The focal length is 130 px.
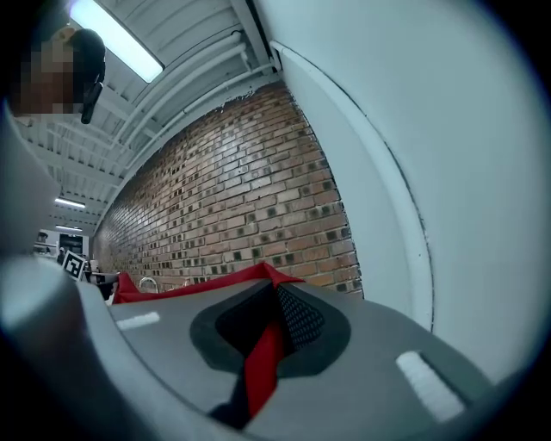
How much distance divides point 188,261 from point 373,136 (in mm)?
1052

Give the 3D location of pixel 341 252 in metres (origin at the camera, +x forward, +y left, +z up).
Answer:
(0.541, -0.289, -0.166)

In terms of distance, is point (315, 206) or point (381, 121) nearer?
point (381, 121)

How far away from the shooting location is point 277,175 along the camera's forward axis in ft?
2.241

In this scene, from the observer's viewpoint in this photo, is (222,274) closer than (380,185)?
No

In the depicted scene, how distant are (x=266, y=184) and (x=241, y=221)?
0.793ft

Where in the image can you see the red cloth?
(263, 363)

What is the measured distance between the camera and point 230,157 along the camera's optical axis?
2.605 ft

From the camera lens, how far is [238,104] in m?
0.898

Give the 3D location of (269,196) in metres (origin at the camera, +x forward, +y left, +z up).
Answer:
(0.674, 0.042, 0.101)

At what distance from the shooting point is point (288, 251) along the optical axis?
60.3 cm

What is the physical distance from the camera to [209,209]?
2.505ft

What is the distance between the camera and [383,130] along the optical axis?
176mm

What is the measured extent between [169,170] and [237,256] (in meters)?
1.079

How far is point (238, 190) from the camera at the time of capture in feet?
2.393

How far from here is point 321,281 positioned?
0.540m

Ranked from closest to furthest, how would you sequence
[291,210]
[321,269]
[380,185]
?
1. [380,185]
2. [321,269]
3. [291,210]

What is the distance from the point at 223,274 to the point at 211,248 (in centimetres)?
16.8
